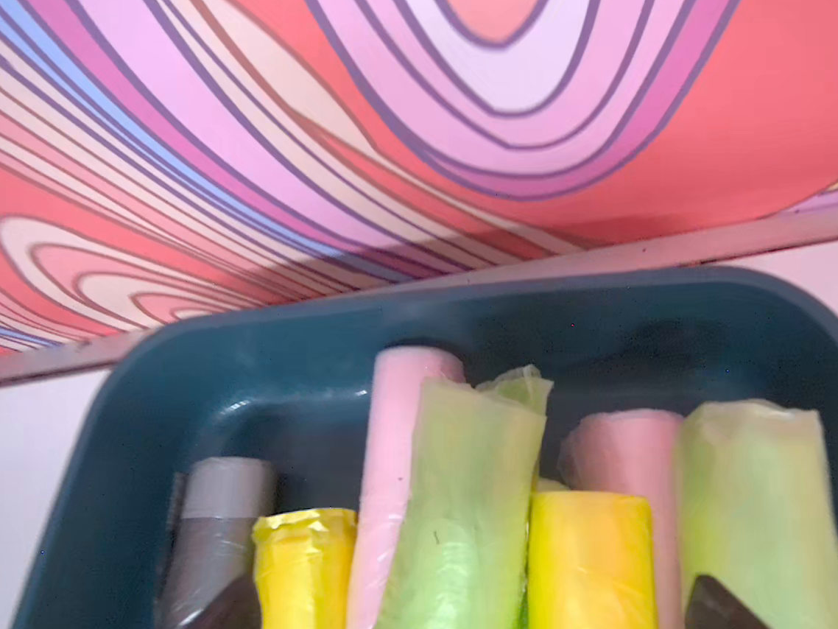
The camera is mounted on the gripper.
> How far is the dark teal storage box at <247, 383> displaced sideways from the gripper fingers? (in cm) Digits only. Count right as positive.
-13.7
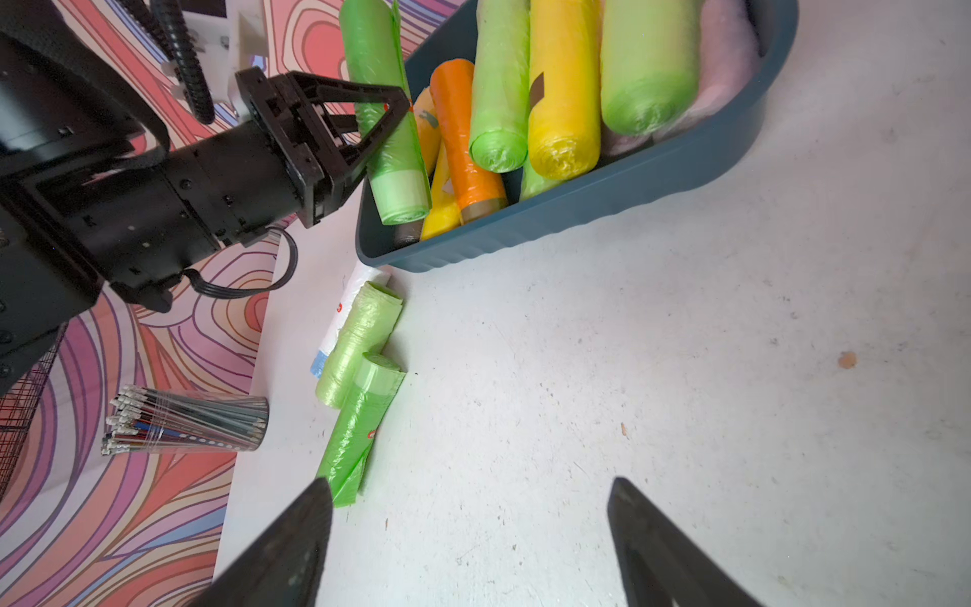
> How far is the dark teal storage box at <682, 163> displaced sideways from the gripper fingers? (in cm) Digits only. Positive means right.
11.5
